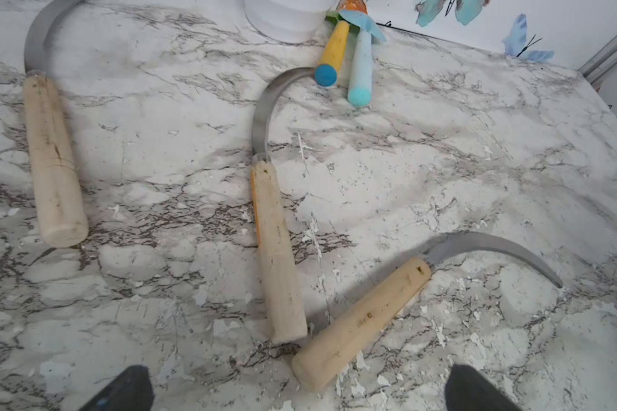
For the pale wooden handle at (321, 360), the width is 2.4 centimetres.
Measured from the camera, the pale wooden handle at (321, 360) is 18.1 centimetres away.
